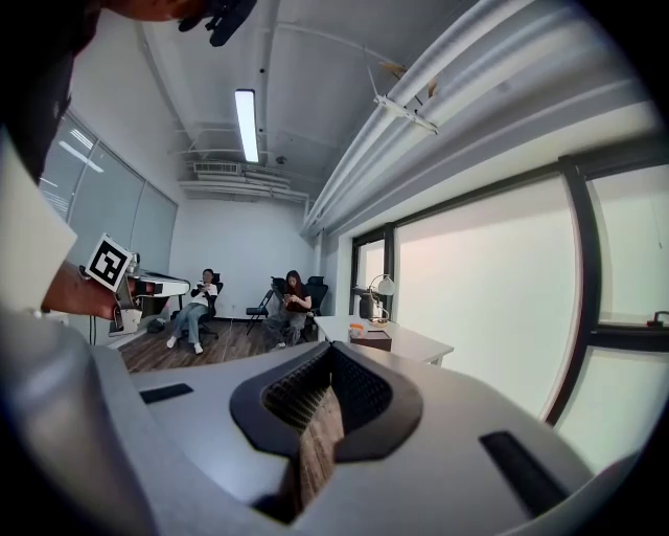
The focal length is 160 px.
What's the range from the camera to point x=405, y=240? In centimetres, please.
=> About 165.8 cm from the camera.
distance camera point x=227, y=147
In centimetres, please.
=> It's about 216.6 cm away.
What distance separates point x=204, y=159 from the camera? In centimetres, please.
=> Around 230.8 cm.
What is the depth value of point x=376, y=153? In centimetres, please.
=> About 100.7 cm from the camera.
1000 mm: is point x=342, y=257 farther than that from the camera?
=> yes
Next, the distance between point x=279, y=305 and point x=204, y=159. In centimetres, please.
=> Roughly 340.4 cm in a straight line.
